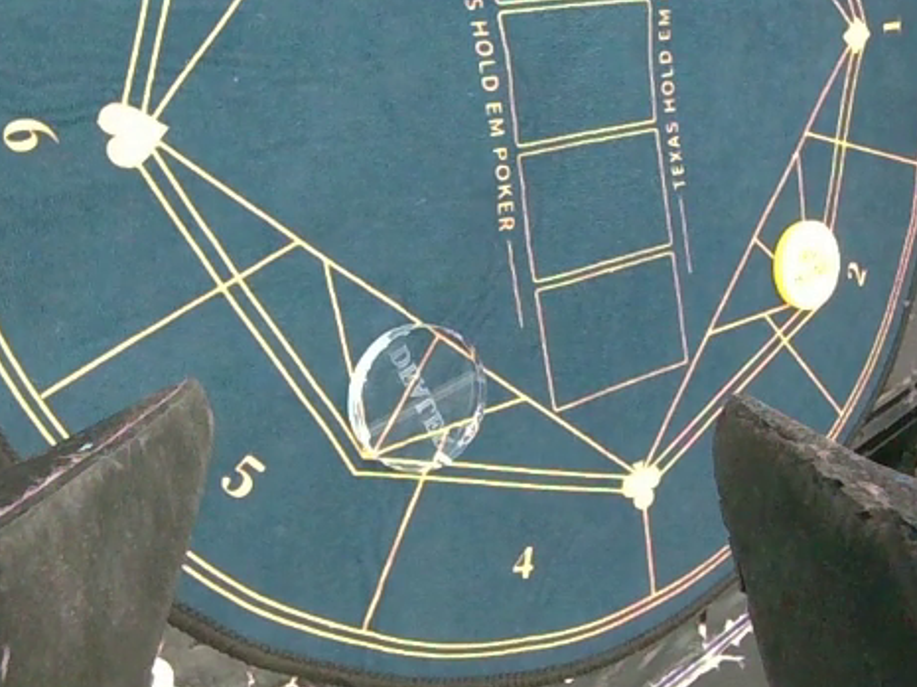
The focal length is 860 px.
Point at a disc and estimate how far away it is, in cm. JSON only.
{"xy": [805, 255], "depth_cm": 48.7}
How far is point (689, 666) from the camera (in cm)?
47.4
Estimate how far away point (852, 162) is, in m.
0.509
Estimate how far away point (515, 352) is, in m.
0.396
